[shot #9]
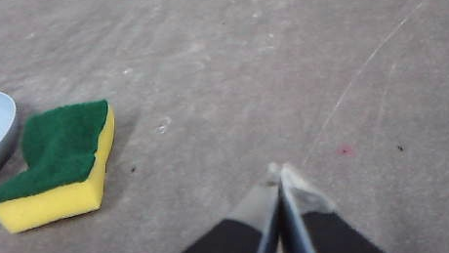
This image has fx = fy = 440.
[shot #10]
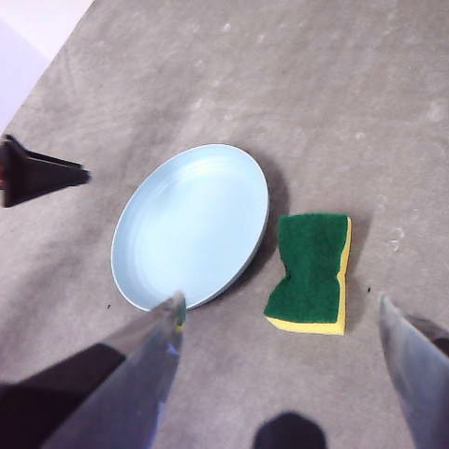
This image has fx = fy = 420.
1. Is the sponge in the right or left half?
right
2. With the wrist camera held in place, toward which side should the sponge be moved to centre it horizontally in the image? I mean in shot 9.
right
